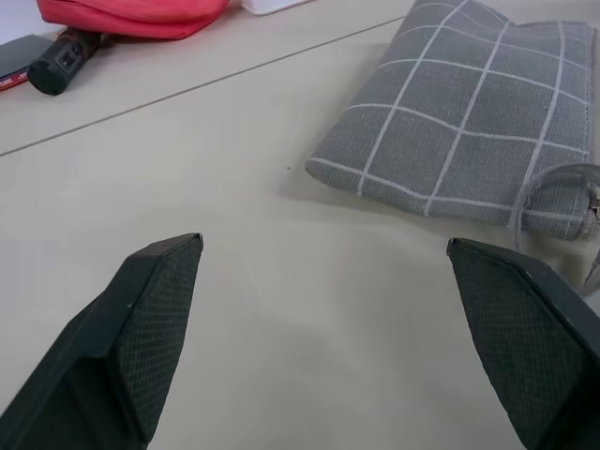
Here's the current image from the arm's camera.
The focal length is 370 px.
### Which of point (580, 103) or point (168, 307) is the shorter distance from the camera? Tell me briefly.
Between point (168, 307) and point (580, 103), the nearer to the camera turns out to be point (168, 307).

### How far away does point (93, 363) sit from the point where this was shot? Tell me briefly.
Seen from the camera, point (93, 363) lies at a depth of 5.6 centimetres.

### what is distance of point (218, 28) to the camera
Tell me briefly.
Point (218, 28) sits 42.0 centimetres from the camera.

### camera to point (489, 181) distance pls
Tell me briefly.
The camera sees point (489, 181) at a depth of 17.0 centimetres.

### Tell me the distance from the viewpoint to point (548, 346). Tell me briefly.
The z-distance from the camera to point (548, 346) is 6.3 centimetres.

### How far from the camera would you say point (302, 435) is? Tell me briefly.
Point (302, 435) sits 11.2 centimetres from the camera.

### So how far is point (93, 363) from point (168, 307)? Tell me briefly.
The distance separating point (93, 363) and point (168, 307) is roughly 2.1 centimetres.

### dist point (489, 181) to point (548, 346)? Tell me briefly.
Measured in 3D, the distance from point (489, 181) to point (548, 346) is 12.3 centimetres.

